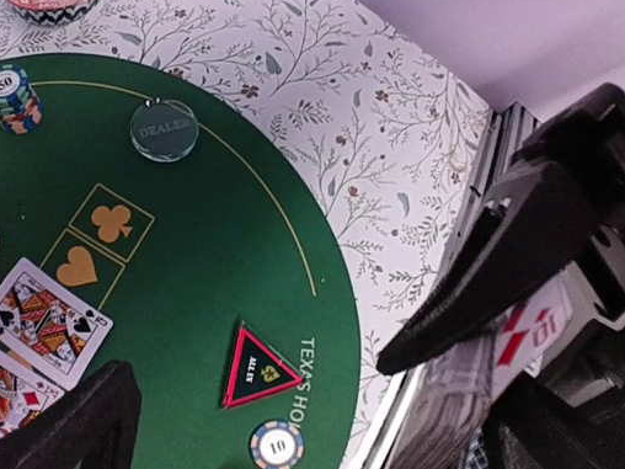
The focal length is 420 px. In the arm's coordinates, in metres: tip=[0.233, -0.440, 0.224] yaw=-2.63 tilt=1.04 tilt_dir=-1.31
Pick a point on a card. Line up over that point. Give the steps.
Card: pixel (33, 314)
Spot straight below the gripper: (190, 394)
Offset right in the picture ≈ -0.118 m
Offset up in the picture ≈ 0.037 m
Picture right, in the arm's axes = (cos(yaw), sin(yaw)) = (cos(-2.63), sin(-2.63)) = (-0.872, -0.490)
Picture up, in the arm's axes = (-sin(yaw), cos(yaw)) = (0.490, -0.872)
Move = offset right × picture right + offset up × picture up = -0.118 × (-0.872, -0.490) + 0.037 × (0.490, -0.872) = (0.121, 0.026) m
Goal = tip + move = (0.233, -0.440) + (0.121, 0.026) = (0.354, -0.414) m
Distance to move = √(0.121² + 0.026²) = 0.124 m
Lined up to begin with (within 0.02 m)? 0.124 ≥ 0.02, so no
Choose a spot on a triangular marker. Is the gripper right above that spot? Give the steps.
Triangular marker: pixel (260, 373)
Spot straight below the gripper: (190, 394)
Offset right in the picture ≈ 0.050 m
Offset up in the picture ≈ 0.020 m
Picture right, in the arm's axes = (cos(yaw), sin(yaw)) = (cos(-2.63), sin(-2.63)) = (-0.872, -0.490)
Picture up, in the arm's axes = (-sin(yaw), cos(yaw)) = (0.490, -0.872)
Move = offset right × picture right + offset up × picture up = 0.050 × (-0.872, -0.490) + 0.020 × (0.490, -0.872) = (-0.034, -0.042) m
Goal = tip + move = (0.233, -0.440) + (-0.034, -0.042) = (0.199, -0.482) m
Distance to move = √((-0.034)² + (-0.042)²) = 0.054 m
Lined up (within 0.02 m)? 0.054 ≥ 0.02, so no
